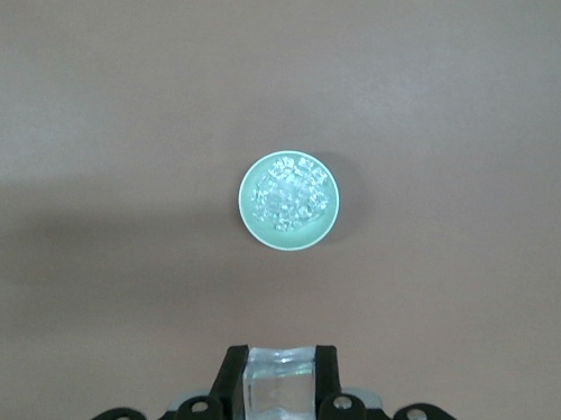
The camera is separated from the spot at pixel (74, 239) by 68.0cm.
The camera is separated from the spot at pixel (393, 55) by 58.3cm.
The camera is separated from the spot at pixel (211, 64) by 61.4cm.
